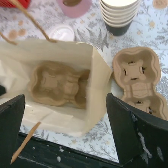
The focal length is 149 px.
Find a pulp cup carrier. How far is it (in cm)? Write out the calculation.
Position in the image: (59, 84)
Edges: (30, 80), (86, 87)
Span in the image = √((86 − 30)² + (87 − 80)²) = 56 px
True span ≈ 14.9 cm
Depth = focal length × true span ÷ span in the image = 149 × 14.9 ÷ 56 = 39.6 cm
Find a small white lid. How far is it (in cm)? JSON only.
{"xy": [61, 32], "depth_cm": 48.7}
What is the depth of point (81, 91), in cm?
40.4
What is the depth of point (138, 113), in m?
0.094
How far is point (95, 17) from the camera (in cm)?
47.1
